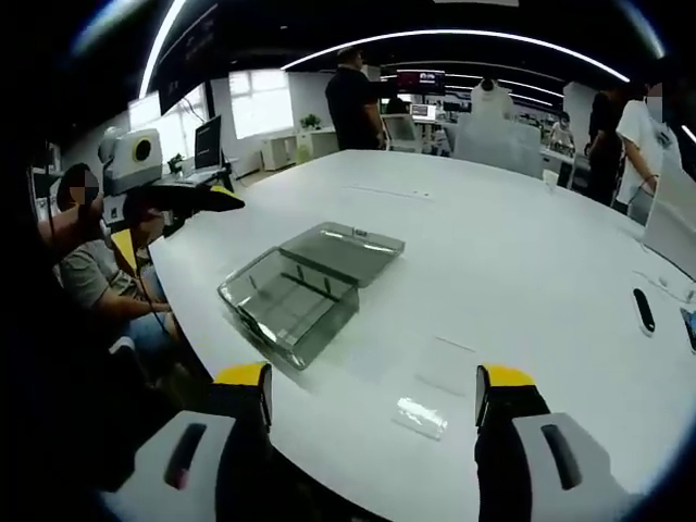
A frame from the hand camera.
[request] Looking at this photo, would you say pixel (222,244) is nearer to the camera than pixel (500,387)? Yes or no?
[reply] no
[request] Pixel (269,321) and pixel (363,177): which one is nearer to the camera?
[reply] Pixel (269,321), I think.
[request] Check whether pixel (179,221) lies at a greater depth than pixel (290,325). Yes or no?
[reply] yes
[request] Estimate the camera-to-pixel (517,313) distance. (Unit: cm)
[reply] Looks like 25.2 cm.
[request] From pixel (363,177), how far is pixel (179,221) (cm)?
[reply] Approximately 68.3 cm.
